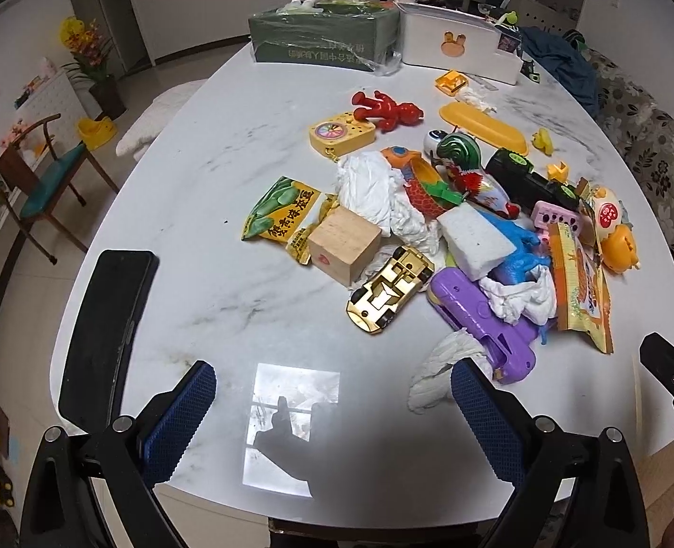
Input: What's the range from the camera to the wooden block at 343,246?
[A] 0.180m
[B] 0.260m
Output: A
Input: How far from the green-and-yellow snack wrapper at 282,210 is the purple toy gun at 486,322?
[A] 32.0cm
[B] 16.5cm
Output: B
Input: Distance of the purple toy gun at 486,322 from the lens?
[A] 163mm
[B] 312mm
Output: A
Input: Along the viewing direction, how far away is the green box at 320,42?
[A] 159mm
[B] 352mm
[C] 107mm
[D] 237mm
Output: B
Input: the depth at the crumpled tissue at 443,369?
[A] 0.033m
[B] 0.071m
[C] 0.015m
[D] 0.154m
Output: D
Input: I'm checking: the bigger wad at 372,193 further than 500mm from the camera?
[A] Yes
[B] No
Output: B
